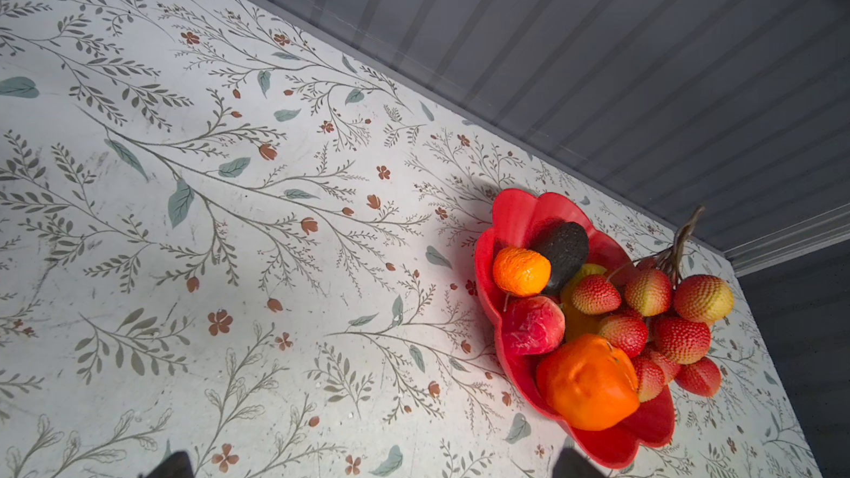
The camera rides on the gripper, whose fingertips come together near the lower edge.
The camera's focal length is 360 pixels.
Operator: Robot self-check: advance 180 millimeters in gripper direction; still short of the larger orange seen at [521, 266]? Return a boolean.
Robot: True
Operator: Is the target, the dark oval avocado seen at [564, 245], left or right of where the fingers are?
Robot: Right
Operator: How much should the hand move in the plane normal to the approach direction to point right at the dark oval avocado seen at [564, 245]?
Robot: Right by 20.4 centimeters / down by 6.8 centimeters
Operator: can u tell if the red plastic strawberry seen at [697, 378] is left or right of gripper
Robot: Right
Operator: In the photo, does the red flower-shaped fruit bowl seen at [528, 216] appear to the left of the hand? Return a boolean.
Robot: False
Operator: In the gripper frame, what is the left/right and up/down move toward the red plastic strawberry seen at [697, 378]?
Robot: Right by 29.1 centimeters / down by 14.2 centimeters
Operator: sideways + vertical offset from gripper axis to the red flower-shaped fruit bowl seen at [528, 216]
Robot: Right by 17.5 centimeters / down by 4.8 centimeters
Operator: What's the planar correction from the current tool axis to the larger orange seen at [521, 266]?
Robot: Right by 13.9 centimeters / down by 6.4 centimeters
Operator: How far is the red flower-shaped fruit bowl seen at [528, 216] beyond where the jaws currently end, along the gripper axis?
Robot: 31.2 centimeters
